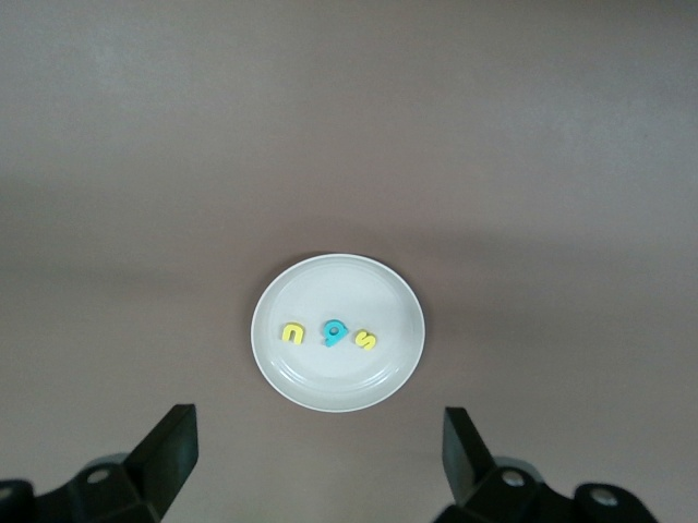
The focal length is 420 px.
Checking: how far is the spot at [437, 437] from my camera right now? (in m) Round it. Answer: Roughly 0.55 metres.
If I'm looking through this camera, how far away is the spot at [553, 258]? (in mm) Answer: The camera is 491 millimetres from the spot at [553, 258].
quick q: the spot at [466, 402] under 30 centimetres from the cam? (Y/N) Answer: N
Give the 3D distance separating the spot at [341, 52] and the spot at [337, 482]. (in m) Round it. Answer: The distance is about 0.53 metres.
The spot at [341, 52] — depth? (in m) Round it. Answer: That's 0.42 metres.
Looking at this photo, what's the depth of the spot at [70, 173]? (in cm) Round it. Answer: 44 centimetres.
